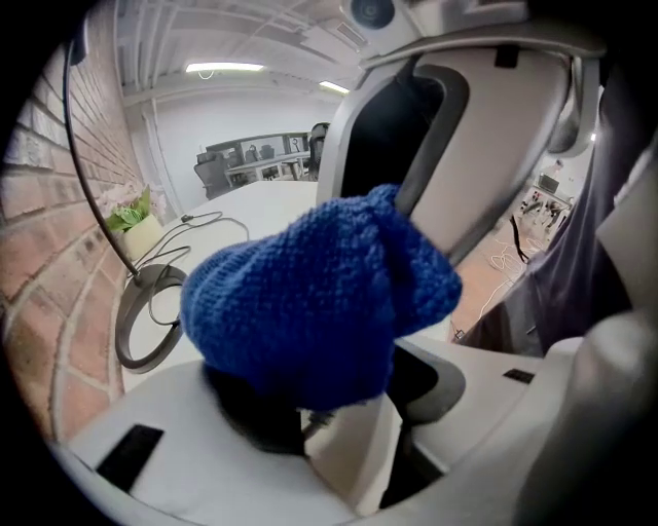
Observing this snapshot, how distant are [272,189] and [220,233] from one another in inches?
11.50

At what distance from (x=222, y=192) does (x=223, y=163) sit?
1.789 ft

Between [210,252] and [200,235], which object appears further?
[200,235]

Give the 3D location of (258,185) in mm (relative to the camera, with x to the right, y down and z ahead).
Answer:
(-357, -307, 580)

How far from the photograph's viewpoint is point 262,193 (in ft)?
1.495

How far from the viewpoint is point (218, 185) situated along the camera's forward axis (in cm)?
203.9

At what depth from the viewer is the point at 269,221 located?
28.1 cm

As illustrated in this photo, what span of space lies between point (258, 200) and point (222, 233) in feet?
0.596

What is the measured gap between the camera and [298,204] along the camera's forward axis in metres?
0.339

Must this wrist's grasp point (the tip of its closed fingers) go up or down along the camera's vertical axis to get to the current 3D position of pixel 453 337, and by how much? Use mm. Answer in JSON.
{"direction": "down", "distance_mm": 419}

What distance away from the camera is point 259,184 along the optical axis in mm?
588

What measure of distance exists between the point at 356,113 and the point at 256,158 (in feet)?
14.629

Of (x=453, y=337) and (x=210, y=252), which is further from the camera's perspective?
(x=453, y=337)

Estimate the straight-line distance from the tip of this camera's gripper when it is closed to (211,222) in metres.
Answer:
0.413

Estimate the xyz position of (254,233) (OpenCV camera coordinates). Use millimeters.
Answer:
(-152, -41, 246)

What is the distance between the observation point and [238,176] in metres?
2.355

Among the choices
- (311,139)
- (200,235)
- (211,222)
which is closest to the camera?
(200,235)

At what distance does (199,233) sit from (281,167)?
3577 millimetres

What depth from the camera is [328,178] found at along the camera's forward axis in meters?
0.084

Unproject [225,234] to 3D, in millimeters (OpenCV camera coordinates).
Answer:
(-222, -43, 254)

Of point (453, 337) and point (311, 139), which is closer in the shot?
point (453, 337)

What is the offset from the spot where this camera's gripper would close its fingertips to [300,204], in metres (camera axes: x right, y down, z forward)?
(-0.103, -0.173, 0.228)

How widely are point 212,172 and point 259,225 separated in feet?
9.416

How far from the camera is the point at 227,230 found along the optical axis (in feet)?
0.875

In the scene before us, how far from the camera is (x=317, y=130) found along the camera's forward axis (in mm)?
1431

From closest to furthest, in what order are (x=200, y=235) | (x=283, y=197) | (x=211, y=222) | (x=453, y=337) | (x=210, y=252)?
(x=210, y=252), (x=200, y=235), (x=211, y=222), (x=283, y=197), (x=453, y=337)
